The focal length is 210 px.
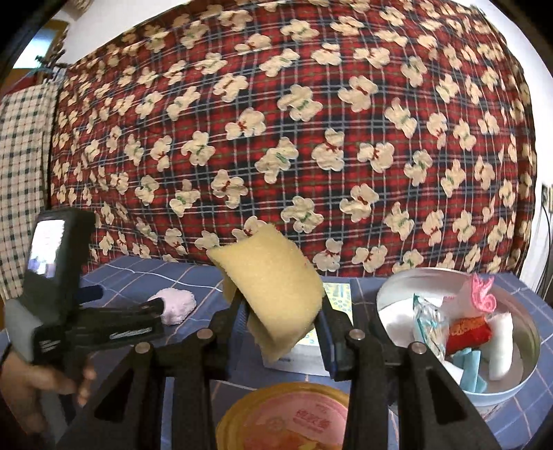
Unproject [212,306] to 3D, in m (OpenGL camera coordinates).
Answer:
(-0.108, -0.109, -0.318)

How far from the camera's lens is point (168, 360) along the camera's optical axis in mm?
64

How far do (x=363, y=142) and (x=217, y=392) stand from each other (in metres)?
0.43

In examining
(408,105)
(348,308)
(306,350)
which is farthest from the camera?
(408,105)

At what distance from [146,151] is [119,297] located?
1.041 feet

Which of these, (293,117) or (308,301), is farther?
(293,117)

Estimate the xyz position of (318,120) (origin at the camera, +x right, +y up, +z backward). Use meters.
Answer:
(0.070, 0.206, -0.326)

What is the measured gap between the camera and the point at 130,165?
0.40 metres

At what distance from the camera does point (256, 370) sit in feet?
0.67

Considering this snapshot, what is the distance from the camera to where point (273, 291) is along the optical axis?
0.10m

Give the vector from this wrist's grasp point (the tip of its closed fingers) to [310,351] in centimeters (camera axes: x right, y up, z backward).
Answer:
(2.9, -7.2, -5.4)

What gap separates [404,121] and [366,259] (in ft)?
0.96

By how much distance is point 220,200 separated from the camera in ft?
1.31

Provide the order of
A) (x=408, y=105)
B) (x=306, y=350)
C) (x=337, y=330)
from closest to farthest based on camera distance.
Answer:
1. (x=337, y=330)
2. (x=306, y=350)
3. (x=408, y=105)

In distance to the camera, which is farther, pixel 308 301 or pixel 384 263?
pixel 384 263

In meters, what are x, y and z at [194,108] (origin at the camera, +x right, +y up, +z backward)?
(-0.168, 0.255, -0.338)

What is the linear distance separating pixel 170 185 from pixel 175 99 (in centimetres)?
19.1

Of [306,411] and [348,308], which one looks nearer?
[306,411]

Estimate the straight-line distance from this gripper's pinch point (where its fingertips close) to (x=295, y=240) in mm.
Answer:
287

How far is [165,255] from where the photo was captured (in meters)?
0.49

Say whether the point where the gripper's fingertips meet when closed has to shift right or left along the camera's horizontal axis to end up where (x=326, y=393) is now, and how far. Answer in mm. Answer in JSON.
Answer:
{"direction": "right", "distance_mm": 34}

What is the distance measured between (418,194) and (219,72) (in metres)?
0.48

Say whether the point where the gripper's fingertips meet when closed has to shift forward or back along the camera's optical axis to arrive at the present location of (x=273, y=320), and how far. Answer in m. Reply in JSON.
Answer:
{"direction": "back", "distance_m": 0.037}

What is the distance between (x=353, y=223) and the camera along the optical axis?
390 millimetres

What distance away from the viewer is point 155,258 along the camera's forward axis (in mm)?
509

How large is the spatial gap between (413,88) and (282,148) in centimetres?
30.7

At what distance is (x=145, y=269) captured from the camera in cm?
42.6
